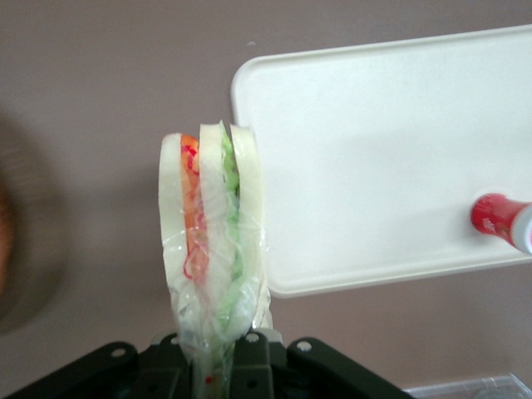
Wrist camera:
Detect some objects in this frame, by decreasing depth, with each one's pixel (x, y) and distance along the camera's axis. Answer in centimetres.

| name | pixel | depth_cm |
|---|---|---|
| white tray | [376, 159] | 36.4 |
| red bottle | [496, 214] | 34.6 |

